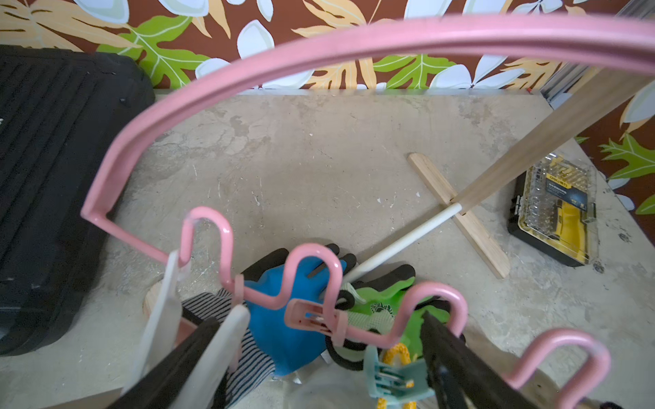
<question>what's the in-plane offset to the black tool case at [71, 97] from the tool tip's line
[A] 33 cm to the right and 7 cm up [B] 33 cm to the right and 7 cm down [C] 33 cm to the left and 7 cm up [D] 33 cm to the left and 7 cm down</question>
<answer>[C] 33 cm to the left and 7 cm up</answer>
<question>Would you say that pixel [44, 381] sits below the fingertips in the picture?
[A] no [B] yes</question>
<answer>[B] yes</answer>
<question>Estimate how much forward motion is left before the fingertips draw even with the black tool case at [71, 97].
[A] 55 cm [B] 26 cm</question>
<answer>[B] 26 cm</answer>
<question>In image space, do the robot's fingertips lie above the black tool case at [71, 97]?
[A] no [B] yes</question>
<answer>[A] no</answer>
